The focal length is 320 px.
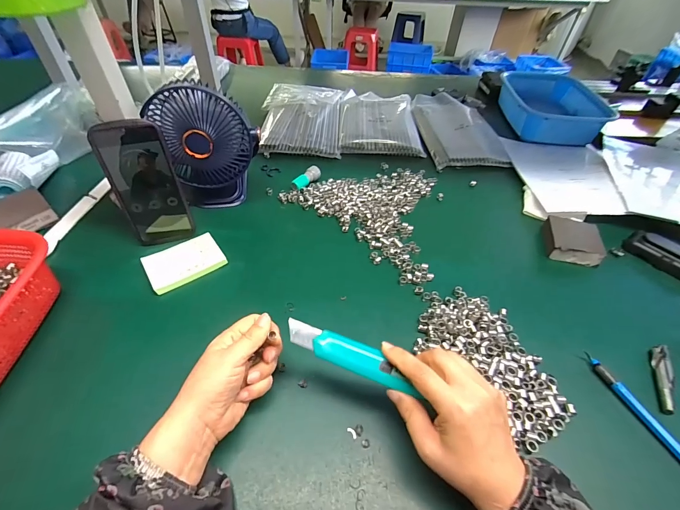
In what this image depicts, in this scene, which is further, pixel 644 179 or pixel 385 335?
pixel 644 179

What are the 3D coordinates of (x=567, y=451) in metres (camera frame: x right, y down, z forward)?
(0.265, 0.229, 0.371)

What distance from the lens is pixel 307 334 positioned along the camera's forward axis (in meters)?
0.29

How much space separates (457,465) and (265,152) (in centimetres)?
61.8

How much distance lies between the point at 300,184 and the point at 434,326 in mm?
343

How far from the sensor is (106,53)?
348 mm

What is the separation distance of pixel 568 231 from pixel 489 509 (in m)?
0.43

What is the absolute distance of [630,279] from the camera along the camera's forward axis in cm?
45.4

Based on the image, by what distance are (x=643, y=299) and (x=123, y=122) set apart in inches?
28.01

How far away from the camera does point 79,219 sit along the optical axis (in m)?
0.51

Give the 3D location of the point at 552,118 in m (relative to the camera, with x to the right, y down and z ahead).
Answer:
(0.477, -0.305, 0.713)

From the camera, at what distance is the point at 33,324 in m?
0.36

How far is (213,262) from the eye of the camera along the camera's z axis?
0.45m

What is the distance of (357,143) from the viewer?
2.263ft

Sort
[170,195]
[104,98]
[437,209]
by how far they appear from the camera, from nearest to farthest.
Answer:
[104,98] → [170,195] → [437,209]

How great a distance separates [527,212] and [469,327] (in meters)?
0.30

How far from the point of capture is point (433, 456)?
9.38 inches

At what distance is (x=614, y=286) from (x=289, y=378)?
47.2 cm

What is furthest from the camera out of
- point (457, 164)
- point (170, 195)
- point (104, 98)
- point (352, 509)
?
point (457, 164)

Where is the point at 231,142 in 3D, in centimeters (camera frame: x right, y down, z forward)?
(-16.5, -17.2, 48.5)

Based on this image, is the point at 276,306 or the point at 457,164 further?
the point at 457,164

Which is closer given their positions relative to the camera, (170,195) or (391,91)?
(170,195)

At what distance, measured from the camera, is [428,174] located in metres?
0.64
